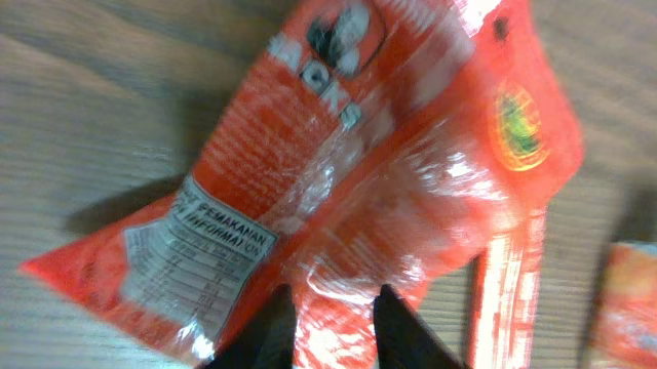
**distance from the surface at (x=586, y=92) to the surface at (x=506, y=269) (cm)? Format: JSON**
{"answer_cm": 8.1}

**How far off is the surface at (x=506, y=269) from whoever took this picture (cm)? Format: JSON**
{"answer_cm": 14.3}

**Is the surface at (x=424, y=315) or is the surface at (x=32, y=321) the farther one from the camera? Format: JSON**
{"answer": "surface at (x=424, y=315)"}

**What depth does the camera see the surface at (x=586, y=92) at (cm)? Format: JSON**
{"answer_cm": 13.8}

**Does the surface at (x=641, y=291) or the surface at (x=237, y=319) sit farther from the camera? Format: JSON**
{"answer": "surface at (x=641, y=291)"}

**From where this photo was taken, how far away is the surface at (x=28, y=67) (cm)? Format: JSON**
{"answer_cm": 9.6}

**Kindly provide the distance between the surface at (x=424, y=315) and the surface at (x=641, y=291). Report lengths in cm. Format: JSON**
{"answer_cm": 9.4}

